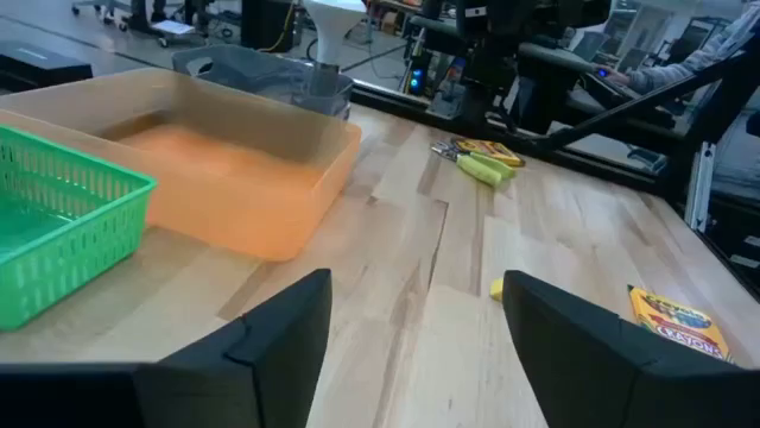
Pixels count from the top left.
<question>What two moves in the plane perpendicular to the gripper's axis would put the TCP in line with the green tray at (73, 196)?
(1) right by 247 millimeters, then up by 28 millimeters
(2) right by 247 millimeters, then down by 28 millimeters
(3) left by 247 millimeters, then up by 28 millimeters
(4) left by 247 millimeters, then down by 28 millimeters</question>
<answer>(4) left by 247 millimeters, then down by 28 millimeters</answer>
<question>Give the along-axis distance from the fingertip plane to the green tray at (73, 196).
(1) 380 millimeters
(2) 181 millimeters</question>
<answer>(2) 181 millimeters</answer>
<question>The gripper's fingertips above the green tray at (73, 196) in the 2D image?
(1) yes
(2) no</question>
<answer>(2) no</answer>
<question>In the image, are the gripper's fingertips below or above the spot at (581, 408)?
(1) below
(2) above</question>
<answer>(2) above</answer>
